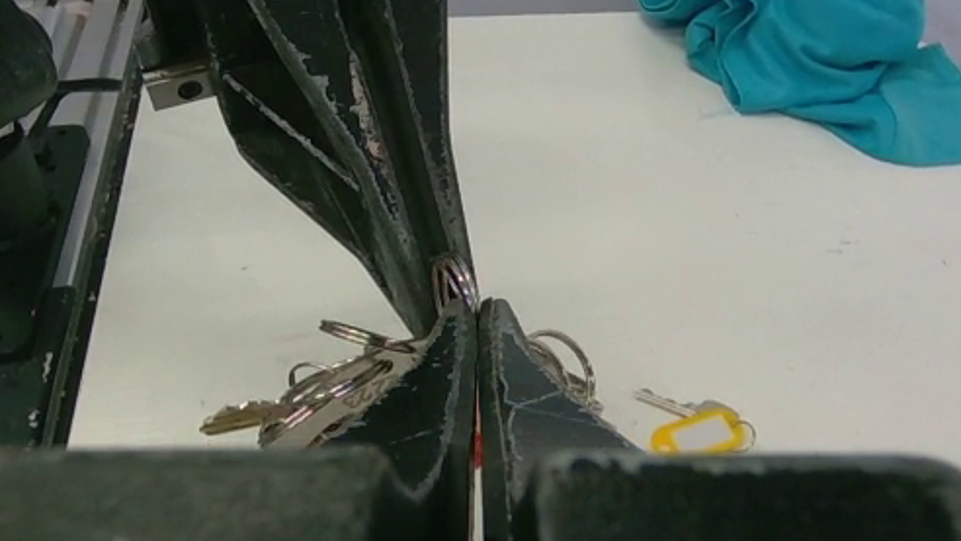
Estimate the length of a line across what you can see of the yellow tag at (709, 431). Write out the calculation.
Physical size ≈ 4.5 cm
Opposite edges: (655, 431), (745, 431)
Size in the image = 745 - 655 = 90 px
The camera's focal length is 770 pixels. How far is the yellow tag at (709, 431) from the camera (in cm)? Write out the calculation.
Distance from the camera = focal length × physical size / size in the image = 770 × 4.5 / 90 = 38.5 cm
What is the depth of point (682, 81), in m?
0.63
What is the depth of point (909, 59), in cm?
64.4
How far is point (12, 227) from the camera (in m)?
0.42
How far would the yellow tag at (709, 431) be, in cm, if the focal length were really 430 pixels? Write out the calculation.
Distance from the camera = focal length × physical size / size in the image = 430 × 4.5 / 90 = 21.5 cm
